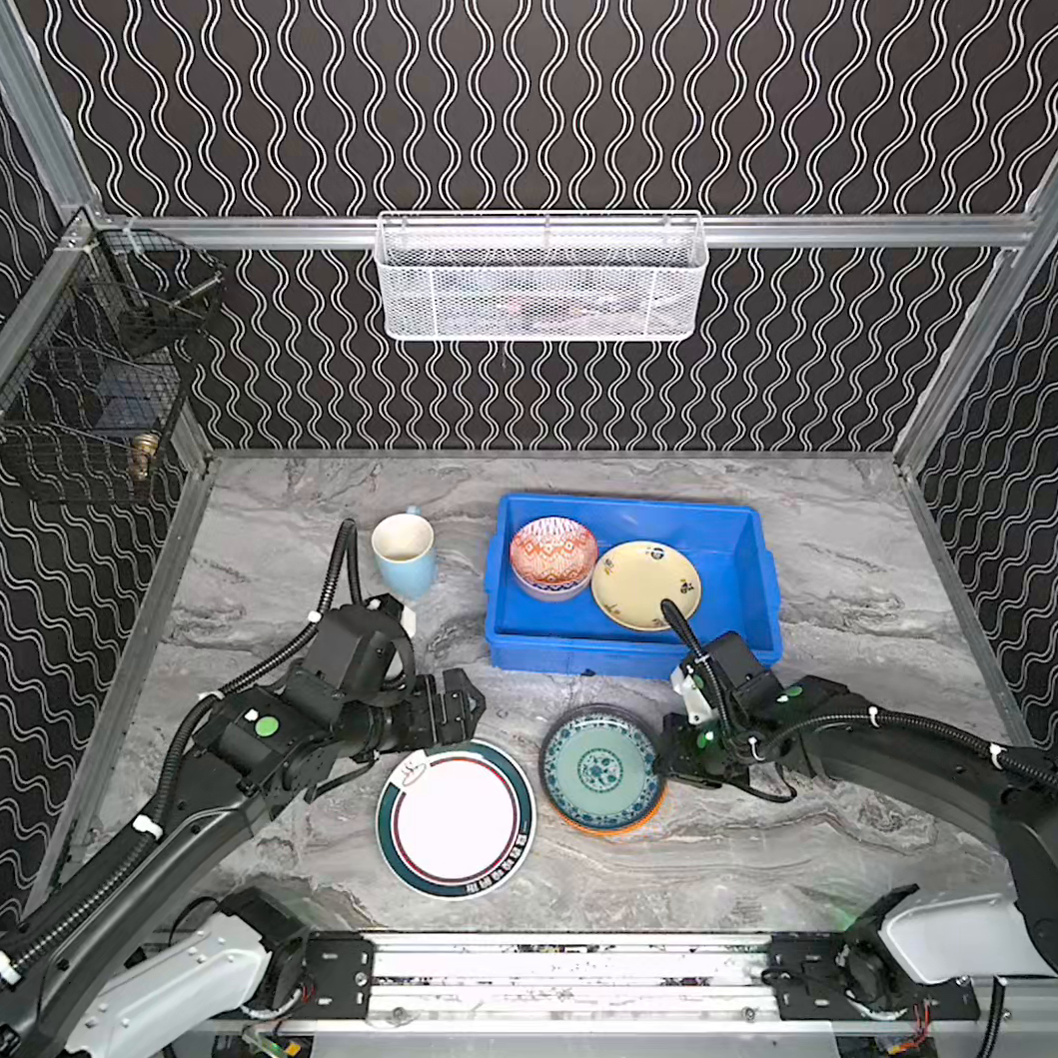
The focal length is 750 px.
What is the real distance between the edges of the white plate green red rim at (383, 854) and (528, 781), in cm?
17.9
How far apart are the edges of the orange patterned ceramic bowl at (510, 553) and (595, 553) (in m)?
0.118
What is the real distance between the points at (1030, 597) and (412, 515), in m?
0.821
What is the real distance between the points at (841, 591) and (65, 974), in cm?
97.9
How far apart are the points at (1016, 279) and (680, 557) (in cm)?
56.9
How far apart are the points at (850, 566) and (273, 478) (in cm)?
89.9
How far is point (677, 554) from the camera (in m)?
1.067
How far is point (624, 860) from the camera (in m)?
0.835
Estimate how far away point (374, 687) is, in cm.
60.1
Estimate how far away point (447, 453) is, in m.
1.255
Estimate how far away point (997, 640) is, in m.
1.045
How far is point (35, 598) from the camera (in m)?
0.854
